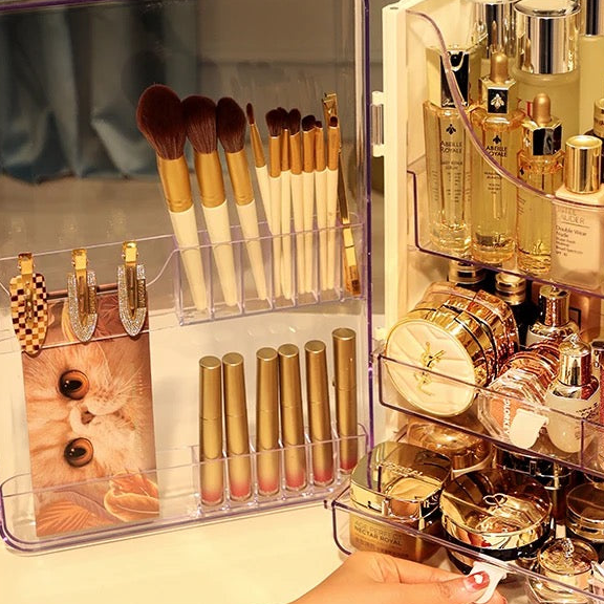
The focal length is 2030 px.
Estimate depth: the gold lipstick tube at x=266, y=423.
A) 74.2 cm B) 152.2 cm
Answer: B)
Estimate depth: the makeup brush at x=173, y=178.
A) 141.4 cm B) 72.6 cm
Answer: A)
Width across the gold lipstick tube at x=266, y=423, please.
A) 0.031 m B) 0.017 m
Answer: B)
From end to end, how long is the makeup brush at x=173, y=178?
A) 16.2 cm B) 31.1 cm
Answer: A)
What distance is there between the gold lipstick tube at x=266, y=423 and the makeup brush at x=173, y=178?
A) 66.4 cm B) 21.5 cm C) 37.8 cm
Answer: B)
